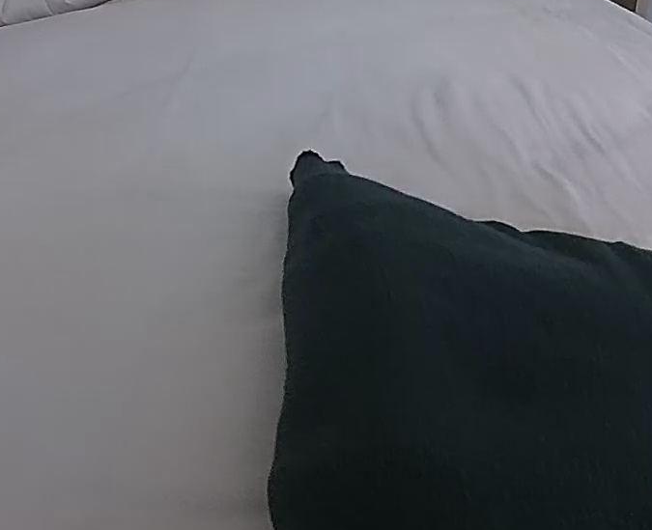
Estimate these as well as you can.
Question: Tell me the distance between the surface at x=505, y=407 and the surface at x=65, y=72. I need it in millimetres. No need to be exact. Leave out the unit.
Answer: 640

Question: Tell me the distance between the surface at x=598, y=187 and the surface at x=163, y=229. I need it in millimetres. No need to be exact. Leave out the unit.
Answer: 324

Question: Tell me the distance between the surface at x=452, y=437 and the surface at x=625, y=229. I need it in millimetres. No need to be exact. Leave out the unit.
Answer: 263

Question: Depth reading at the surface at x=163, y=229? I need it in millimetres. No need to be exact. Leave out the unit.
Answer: 355

